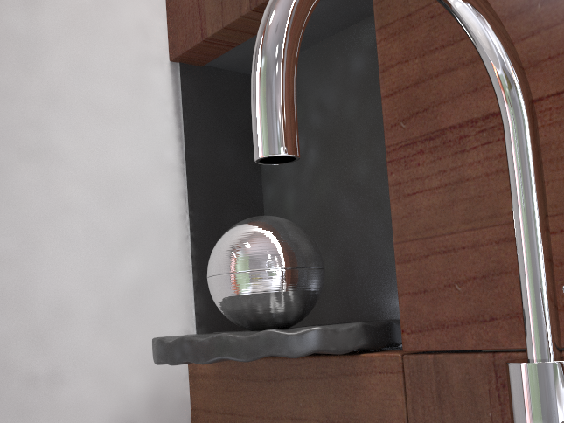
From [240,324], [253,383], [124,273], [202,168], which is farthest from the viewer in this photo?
[202,168]

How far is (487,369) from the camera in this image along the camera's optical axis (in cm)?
50

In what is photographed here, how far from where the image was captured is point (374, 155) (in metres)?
0.76

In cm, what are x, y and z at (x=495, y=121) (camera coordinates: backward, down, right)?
(-50, -6, 14)

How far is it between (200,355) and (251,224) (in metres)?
0.13

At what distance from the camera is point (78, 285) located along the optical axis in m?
0.75

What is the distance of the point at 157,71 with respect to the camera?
844 mm

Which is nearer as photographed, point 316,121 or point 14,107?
point 14,107

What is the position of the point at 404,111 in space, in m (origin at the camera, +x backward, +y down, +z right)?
(-0.57, -0.07, 0.09)

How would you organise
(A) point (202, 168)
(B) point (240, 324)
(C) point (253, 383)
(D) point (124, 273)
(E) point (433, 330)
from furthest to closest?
1. (A) point (202, 168)
2. (D) point (124, 273)
3. (C) point (253, 383)
4. (B) point (240, 324)
5. (E) point (433, 330)

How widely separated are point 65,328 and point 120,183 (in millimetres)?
156

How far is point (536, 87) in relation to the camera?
478 millimetres

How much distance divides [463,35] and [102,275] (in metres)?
0.43

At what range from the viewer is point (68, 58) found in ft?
2.58

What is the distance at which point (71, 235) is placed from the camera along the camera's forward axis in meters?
0.76

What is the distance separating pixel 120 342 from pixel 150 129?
0.22 m

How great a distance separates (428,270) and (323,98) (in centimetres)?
33

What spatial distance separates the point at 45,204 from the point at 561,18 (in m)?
0.49

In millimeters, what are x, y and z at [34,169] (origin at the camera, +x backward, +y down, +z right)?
(-745, -39, -233)

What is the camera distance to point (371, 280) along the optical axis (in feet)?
2.49

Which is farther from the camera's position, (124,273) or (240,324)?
(124,273)

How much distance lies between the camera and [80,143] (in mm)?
779

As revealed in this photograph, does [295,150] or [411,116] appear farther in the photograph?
[411,116]
